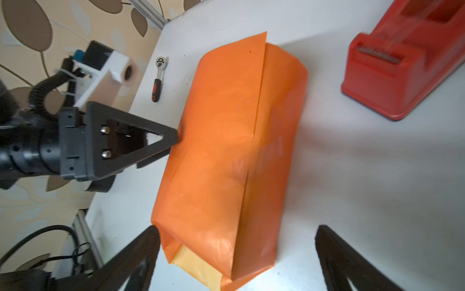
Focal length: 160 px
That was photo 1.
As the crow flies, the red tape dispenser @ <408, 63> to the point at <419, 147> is 73 millimeters.
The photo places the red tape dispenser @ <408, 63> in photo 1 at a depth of 105 millimeters.
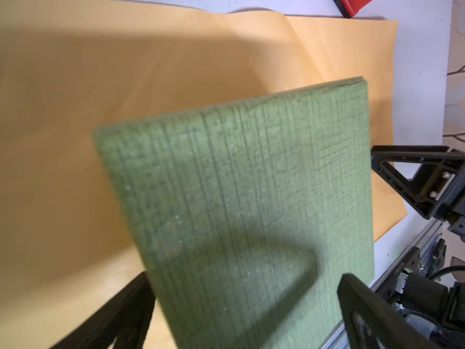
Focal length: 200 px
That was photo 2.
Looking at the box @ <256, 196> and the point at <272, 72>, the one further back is the point at <272, 72>.
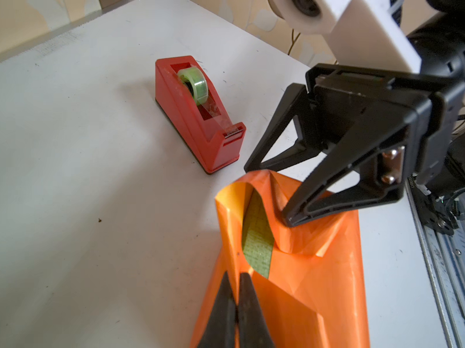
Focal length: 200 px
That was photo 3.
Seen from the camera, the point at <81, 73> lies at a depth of 300 millimeters.
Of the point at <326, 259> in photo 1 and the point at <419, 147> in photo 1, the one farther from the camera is the point at <419, 147> in photo 1.
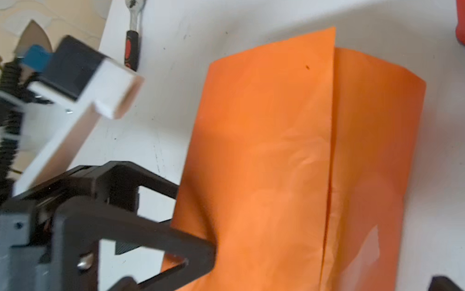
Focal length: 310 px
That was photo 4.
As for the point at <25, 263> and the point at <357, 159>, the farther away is the point at <25, 263>.
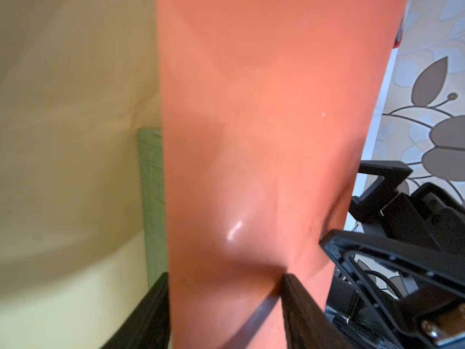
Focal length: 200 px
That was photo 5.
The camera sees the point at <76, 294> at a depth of 98 millimeters.
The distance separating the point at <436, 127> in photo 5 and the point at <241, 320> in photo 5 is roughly 708 millimeters.
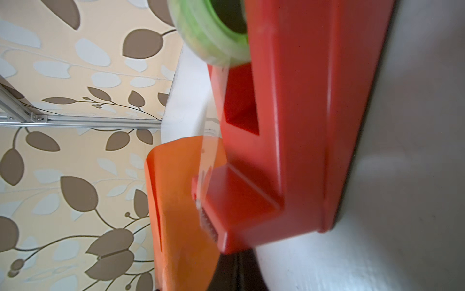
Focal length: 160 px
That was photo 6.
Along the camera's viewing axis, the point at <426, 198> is 61 millimeters out.
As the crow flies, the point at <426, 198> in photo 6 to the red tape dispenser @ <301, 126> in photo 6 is 55 millimeters.
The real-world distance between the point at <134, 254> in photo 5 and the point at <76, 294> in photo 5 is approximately 30 millimeters.
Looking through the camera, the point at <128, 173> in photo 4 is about 284 millimeters away.
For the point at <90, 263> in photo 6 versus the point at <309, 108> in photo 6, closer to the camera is the point at <309, 108> in photo 6.
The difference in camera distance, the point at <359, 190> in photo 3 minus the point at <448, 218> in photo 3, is -242 millimeters.
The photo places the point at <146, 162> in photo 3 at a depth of 260 millimeters.
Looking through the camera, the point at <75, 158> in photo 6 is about 620 millimeters away.
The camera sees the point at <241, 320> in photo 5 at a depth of 84 millimeters.
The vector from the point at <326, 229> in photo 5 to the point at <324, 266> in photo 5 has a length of 33 millimeters.
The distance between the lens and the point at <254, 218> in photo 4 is 169 millimeters.
